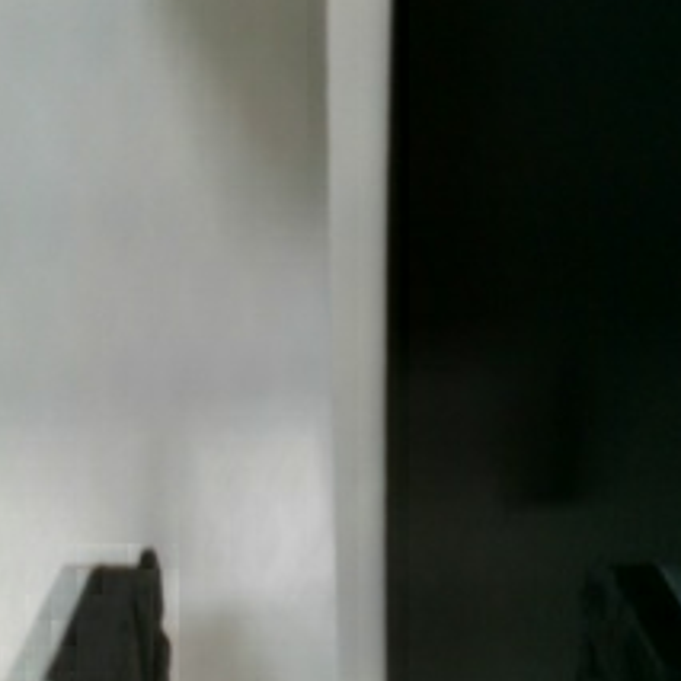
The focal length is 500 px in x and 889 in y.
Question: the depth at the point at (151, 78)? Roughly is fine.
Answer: Around 8 cm

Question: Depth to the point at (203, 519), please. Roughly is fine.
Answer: Around 9 cm

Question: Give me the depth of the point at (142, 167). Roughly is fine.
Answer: Around 8 cm

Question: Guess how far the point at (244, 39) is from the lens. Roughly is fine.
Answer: Around 8 cm

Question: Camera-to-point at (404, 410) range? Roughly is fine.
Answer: Around 9 cm

